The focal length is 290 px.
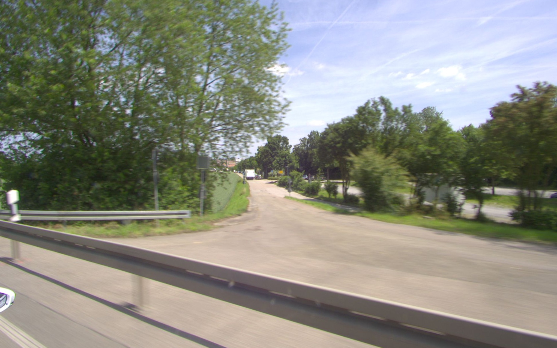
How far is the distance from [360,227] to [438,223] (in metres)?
3.53

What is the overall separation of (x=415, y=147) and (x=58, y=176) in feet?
91.5

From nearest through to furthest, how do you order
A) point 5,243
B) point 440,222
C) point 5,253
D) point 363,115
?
point 5,253
point 5,243
point 440,222
point 363,115

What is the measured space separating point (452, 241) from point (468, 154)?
1634 cm

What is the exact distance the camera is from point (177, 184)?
13918 mm

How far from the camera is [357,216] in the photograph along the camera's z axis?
16.2 meters

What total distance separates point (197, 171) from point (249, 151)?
4695 millimetres

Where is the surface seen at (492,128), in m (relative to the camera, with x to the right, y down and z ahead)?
(14.70, -2.98, 20.42)

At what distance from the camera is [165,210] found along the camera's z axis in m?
11.6

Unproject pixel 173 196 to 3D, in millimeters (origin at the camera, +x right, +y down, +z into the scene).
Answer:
(-4803, 1001, 13466)

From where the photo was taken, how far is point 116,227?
36.1 ft

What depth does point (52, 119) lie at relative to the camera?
10728mm

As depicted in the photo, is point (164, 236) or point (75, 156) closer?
point (164, 236)

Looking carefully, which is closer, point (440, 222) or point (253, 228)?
point (253, 228)

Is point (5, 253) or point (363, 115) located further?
point (363, 115)

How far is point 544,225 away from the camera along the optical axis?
1916 cm

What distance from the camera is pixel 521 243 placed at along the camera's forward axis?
10.0m

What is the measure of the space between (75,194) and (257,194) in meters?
36.2

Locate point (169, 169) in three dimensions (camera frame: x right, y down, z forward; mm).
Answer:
(-4875, -171, 13134)

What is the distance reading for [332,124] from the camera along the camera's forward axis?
3528 centimetres

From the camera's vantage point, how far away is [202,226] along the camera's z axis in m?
11.9

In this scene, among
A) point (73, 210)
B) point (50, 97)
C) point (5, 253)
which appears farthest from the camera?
point (73, 210)

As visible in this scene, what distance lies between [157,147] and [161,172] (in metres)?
1.15
